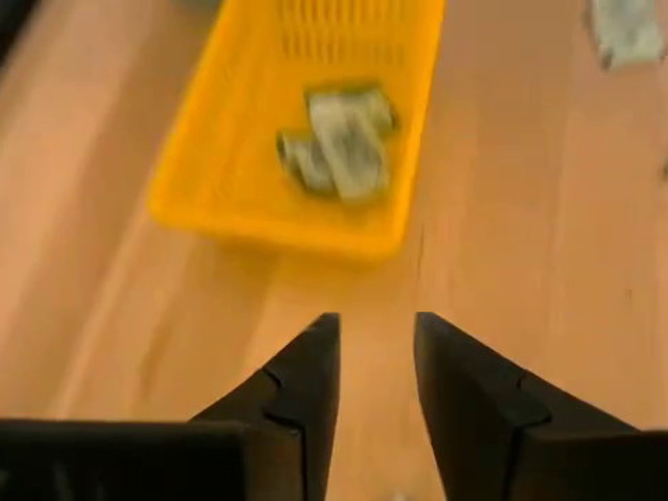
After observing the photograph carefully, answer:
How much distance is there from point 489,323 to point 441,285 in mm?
29

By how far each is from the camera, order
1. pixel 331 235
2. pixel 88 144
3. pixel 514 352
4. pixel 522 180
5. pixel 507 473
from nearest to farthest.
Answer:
pixel 507 473 → pixel 331 235 → pixel 514 352 → pixel 522 180 → pixel 88 144

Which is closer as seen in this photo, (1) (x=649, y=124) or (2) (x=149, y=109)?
(1) (x=649, y=124)

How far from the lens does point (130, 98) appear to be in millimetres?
287

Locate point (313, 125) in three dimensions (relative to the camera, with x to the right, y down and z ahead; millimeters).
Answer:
(-11, -68, 247)

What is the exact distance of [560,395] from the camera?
65 mm

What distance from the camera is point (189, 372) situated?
0.728 feet

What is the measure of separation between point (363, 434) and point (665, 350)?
0.474ft

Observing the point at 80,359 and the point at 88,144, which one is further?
the point at 88,144

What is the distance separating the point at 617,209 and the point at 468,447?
211 millimetres

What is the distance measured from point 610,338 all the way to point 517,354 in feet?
0.144

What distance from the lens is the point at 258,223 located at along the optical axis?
187 mm

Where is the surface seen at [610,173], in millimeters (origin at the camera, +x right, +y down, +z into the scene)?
(147, -41, 242)

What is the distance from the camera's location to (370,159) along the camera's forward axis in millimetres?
240

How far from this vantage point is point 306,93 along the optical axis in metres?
0.260

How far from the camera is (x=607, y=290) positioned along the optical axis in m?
0.220

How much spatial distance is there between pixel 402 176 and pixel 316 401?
0.449 feet

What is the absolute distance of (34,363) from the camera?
9.04 inches

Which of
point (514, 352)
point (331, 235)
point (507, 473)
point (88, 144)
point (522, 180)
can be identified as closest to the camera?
point (507, 473)

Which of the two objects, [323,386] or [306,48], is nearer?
[323,386]

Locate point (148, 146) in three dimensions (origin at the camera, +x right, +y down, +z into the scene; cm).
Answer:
(-11.4, -6.3, 27.3)

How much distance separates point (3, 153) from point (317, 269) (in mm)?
218

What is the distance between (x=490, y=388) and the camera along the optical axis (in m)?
0.067
